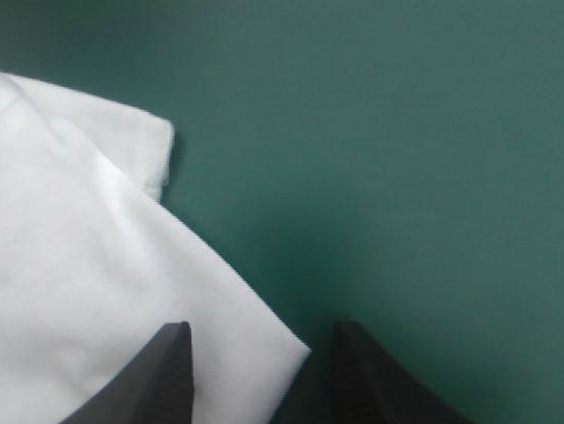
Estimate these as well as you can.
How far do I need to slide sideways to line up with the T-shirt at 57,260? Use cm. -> Around 5.1 centimetres to the left.
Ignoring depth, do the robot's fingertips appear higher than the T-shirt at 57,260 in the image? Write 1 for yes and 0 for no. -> 0.
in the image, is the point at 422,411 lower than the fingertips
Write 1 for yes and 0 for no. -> 1.
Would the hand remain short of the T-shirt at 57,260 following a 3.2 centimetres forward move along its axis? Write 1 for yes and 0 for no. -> 0
